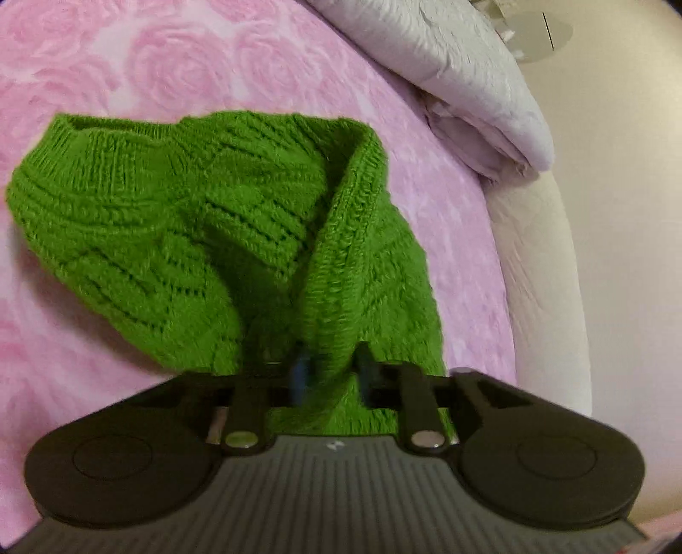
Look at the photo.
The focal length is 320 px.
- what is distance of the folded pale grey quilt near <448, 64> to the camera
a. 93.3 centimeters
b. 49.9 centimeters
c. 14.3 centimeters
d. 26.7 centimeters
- b. 49.9 centimeters
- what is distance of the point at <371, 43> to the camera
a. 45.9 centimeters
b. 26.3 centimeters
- a. 45.9 centimeters
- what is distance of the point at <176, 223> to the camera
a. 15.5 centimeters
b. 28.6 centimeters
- a. 15.5 centimeters
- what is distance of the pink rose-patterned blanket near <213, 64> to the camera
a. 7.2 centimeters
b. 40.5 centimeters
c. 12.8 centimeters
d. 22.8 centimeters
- d. 22.8 centimeters
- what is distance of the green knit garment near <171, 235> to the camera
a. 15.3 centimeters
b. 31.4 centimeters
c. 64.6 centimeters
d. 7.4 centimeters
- a. 15.3 centimeters
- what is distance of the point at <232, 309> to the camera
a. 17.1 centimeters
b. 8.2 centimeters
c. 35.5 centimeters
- a. 17.1 centimeters
